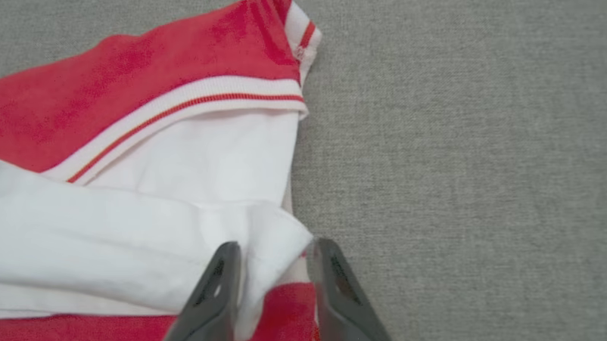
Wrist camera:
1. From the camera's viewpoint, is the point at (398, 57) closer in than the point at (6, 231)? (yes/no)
no
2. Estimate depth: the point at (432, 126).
6.3 inches
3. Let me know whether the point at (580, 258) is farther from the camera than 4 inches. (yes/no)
yes
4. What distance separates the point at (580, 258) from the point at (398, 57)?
4.2 inches
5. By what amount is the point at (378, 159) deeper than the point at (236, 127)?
0.8 inches
